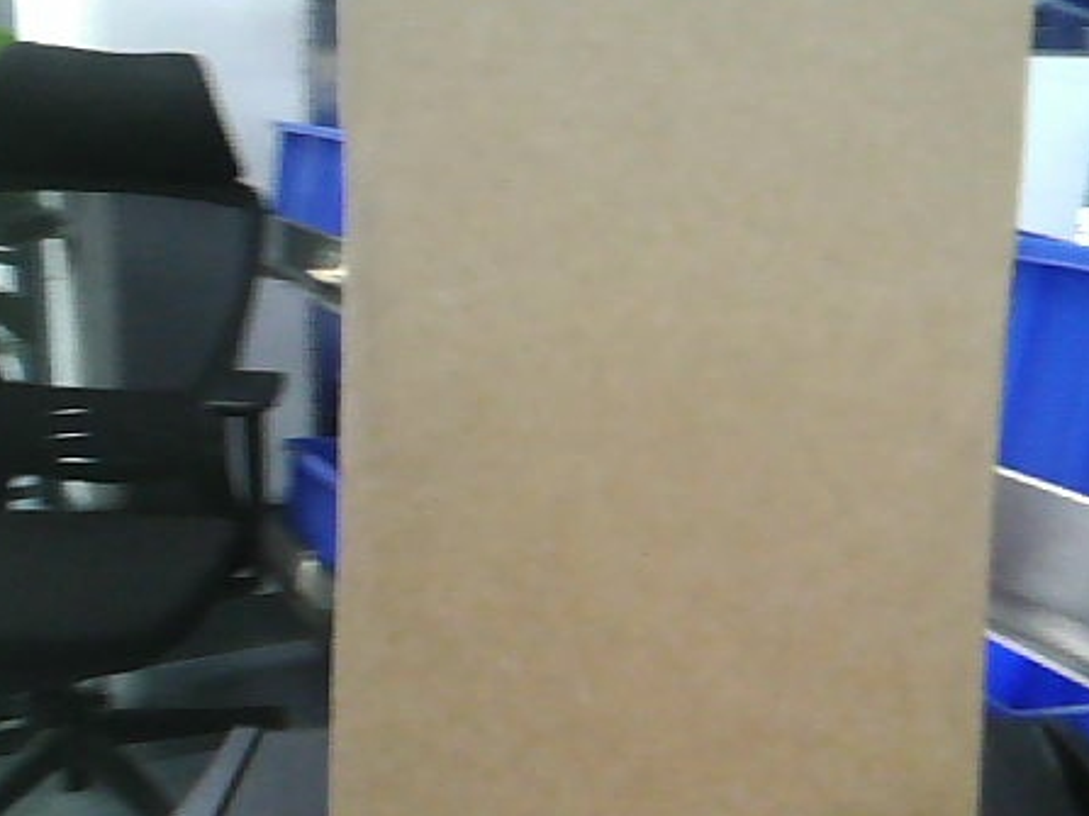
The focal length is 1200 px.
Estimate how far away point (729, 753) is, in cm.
8.8
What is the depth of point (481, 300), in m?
0.086
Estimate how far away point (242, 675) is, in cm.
243.1
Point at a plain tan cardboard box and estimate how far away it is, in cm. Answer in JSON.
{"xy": [671, 517], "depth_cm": 8.7}
